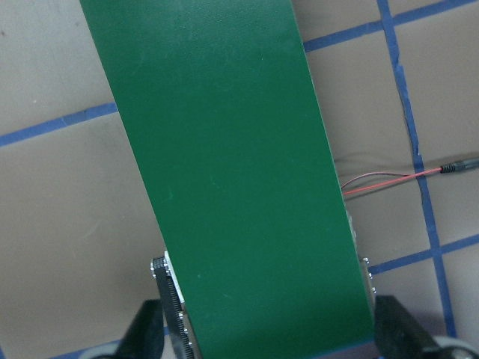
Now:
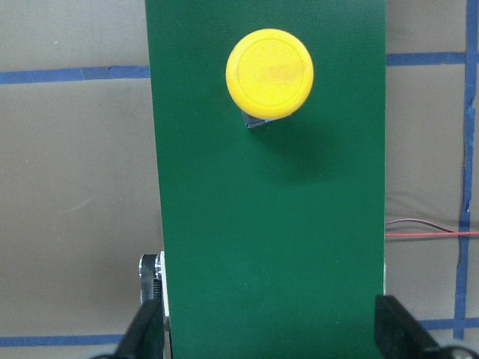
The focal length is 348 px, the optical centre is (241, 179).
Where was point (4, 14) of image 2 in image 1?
out of view
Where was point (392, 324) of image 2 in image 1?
on the gripper
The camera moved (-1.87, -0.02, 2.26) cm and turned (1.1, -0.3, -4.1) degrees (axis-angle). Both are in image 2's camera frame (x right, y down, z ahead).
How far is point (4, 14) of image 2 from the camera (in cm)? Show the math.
Match in image 1: out of view, so can't triangulate
Estimated depth ≈ 28.4 cm
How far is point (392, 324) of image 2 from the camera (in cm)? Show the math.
Match in image 1: it moves with the camera, so can't triangulate
Estimated depth ≈ 12.7 cm
